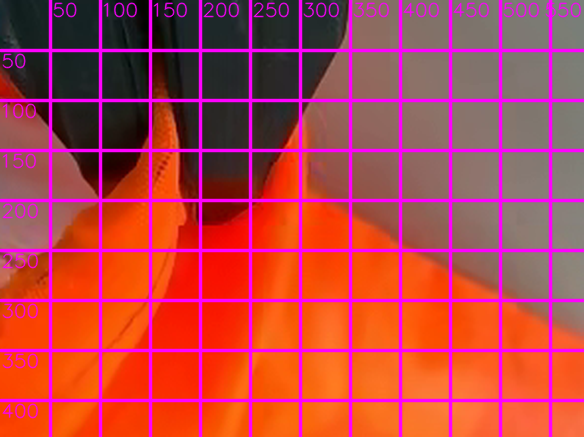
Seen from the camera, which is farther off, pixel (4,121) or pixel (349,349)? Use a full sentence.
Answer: Of pixel (4,121) and pixel (349,349), the more distant from the viewpoint is pixel (349,349).
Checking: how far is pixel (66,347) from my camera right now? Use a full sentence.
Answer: Pixel (66,347) appears at a camera distance of 0.079 m.
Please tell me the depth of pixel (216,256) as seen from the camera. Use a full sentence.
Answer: The depth of pixel (216,256) is 0.094 m.
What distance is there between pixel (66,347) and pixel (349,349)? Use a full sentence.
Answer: The Euclidean distance from pixel (66,347) to pixel (349,349) measures 0.064 m.
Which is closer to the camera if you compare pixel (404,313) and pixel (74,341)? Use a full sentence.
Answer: Of pixel (404,313) and pixel (74,341), the shallower in depth is pixel (74,341).
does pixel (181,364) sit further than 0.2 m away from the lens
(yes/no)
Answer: No.
